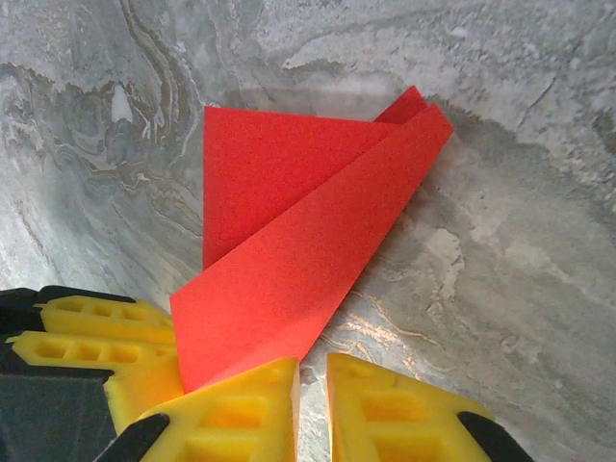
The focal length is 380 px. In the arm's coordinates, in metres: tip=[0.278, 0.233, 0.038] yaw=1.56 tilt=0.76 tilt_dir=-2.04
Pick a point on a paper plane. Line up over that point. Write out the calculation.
Paper plane: pixel (289, 242)
Where the gripper would land: (363, 342)
Gap right in the picture ≈ -0.018 m
Gap up in the picture ≈ 0.030 m
Picture right, in the arm's axes = (cos(yaw), sin(yaw)) = (cos(1.56), sin(1.56)) = (0.011, 1.000)
Picture up, in the arm's axes = (-sin(yaw), cos(yaw)) = (-1.000, 0.011)
Move = gap right · picture right + gap up · picture up = -0.018 · (0.011, 1.000) + 0.030 · (-1.000, 0.011) = (-0.030, -0.018) m
Goal = tip + move = (0.278, 0.233) + (-0.030, -0.018) = (0.248, 0.215) m
Length of the move = √((-0.030)² + (-0.018)²) = 0.035 m
Lined up to begin with (within 0.02 m)? 0.035 ≥ 0.02, so no
